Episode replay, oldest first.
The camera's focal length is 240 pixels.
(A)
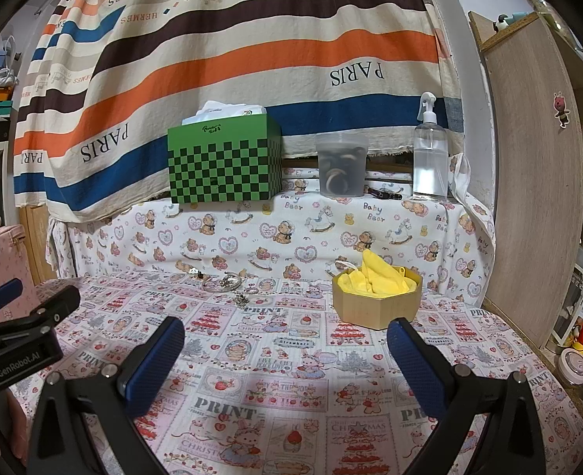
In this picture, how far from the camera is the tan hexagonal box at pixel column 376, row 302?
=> approx. 9.8 inches
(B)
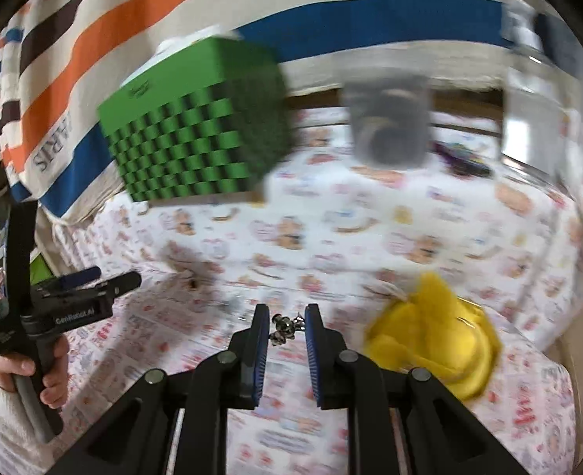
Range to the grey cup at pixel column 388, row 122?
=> approx. 6.6 inches
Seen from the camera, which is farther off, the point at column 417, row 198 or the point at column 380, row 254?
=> the point at column 380, row 254
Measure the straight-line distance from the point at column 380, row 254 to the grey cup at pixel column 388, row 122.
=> approx. 4.8 inches
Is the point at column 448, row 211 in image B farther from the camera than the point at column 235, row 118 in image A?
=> no
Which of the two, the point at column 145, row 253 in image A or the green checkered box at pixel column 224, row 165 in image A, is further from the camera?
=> the point at column 145, row 253 in image A
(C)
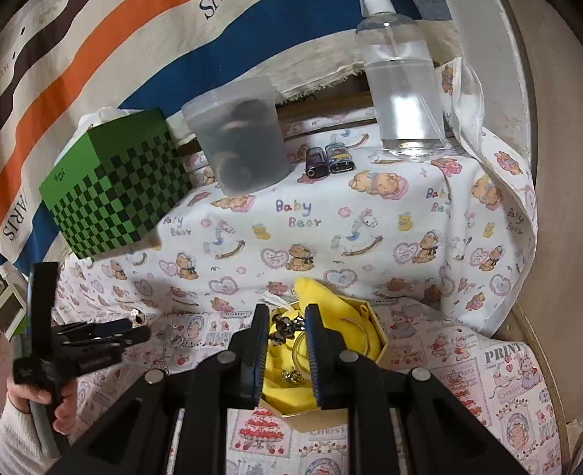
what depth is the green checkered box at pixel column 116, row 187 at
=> approx. 7.4 inches
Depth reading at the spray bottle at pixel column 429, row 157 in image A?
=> approx. 14.6 inches
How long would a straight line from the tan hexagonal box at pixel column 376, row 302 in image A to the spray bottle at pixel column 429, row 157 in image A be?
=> approx. 11.7 inches
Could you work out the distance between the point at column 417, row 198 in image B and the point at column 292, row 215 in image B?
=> approx. 4.4 inches
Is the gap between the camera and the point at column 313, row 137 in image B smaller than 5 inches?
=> no
